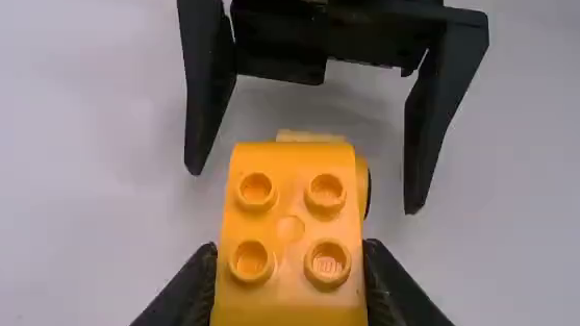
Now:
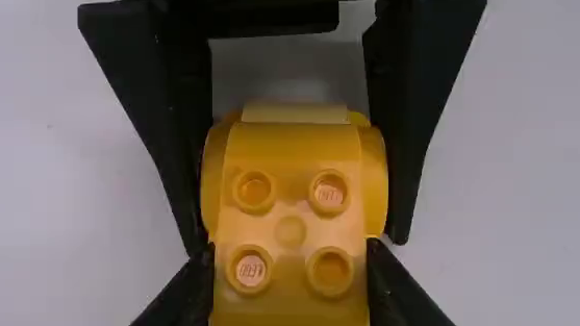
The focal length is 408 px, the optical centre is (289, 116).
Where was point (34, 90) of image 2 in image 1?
[176, 119]
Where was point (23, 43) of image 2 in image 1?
[172, 93]
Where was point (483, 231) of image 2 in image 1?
[471, 250]
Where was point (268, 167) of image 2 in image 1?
moved
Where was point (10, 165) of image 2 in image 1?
[156, 159]
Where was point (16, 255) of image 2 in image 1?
[152, 210]
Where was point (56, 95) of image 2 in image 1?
hidden
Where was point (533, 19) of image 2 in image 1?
[511, 129]
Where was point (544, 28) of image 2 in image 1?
[518, 136]
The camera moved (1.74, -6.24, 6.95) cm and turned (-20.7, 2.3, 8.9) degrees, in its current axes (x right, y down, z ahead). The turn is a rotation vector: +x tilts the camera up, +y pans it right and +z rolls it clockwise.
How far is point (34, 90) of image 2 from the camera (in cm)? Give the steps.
In image 1: (176, 119)
Lens distortion: small
With the camera's turn undone = (176, 119) rotated by (20.7, -2.3, -8.9) degrees = (141, -14)
Parallax in x = 141 - 34 = 107 px
Pixels from centre = 141 - 289 = -148 px
Depth = (focal length * move right - pixels from centre * move ahead) / parallax = (408 * 1.74 - (-148) * 6.95) / 107 = (709.92 - (-1028.6)) / 107 = 1738.52 / 107 = 16.2 cm
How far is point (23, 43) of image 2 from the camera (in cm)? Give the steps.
In image 1: (172, 93)
Lens distortion: small
With the camera's turn undone = (172, 93) rotated by (20.7, -2.3, -8.9) degrees = (129, -43)
Parallax in x = 129 - 23 = 106 px
Pixels from centre = 129 - 289 = -160 px
Depth = (focal length * move right - pixels from centre * move ahead) / parallax = (408 * 1.74 - (-160) * 6.95) / 106 = (709.92 - (-1112)) / 106 = 1821.92 / 106 = 17.2 cm
